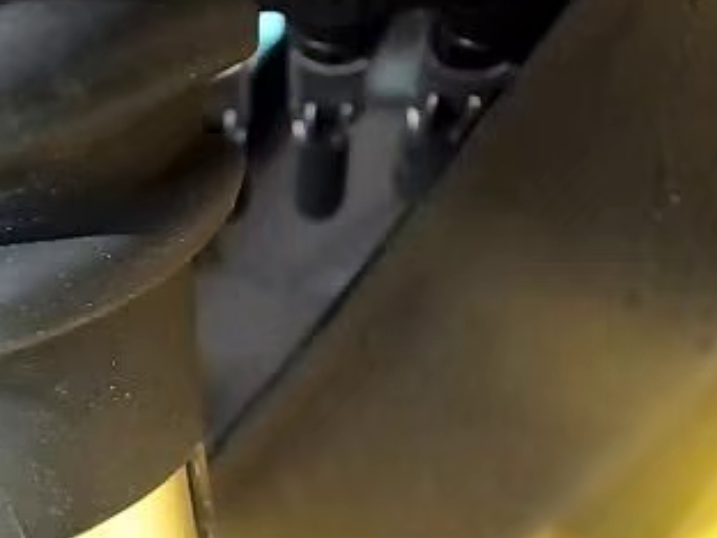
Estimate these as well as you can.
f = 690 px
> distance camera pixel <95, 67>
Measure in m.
0.049 m
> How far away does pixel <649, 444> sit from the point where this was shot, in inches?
6.7 in
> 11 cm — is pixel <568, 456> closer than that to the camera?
no
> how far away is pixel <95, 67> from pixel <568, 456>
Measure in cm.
14.0 cm
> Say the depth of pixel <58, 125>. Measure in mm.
48 mm
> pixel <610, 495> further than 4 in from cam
yes
